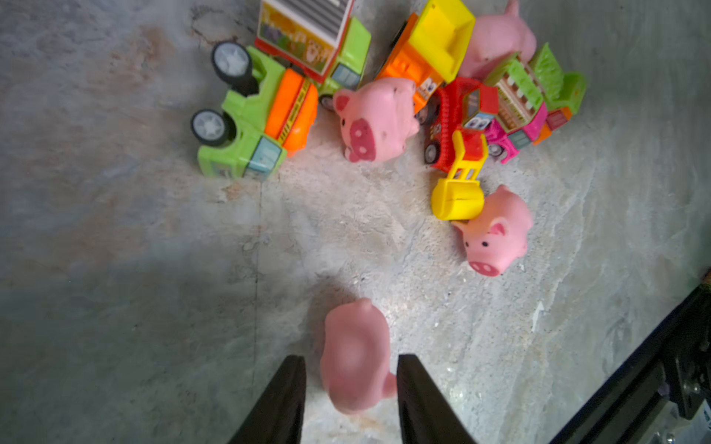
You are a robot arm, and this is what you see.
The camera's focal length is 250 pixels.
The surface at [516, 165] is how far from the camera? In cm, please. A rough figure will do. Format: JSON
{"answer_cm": 18}
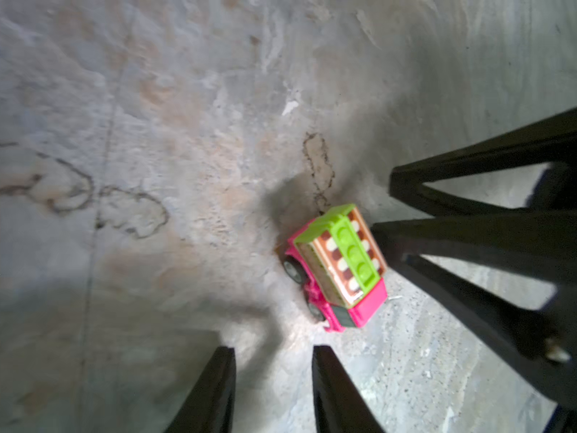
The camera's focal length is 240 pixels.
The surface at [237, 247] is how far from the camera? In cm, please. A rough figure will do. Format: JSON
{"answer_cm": 10}
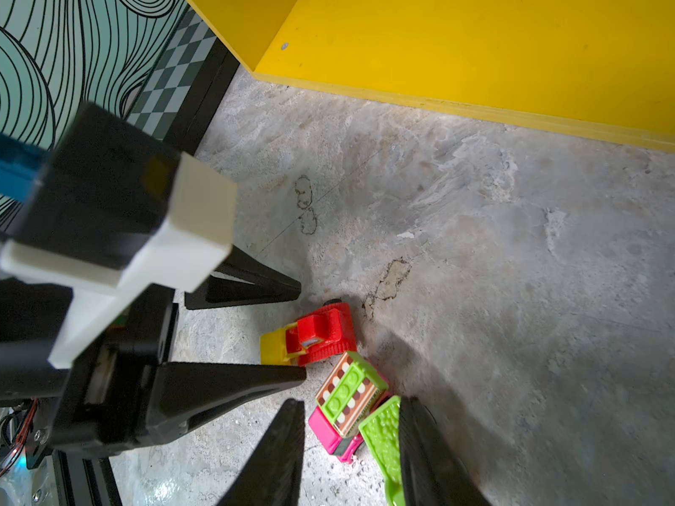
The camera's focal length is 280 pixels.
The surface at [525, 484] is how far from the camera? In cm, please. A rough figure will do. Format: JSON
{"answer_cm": 12}
